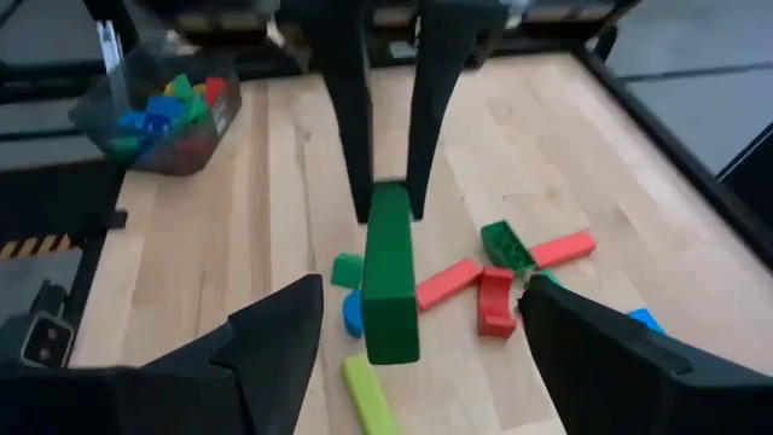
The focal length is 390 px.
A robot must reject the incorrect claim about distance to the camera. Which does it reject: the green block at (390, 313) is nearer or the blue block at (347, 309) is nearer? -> the blue block is nearer
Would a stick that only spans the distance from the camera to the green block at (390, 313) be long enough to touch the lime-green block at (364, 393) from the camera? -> no
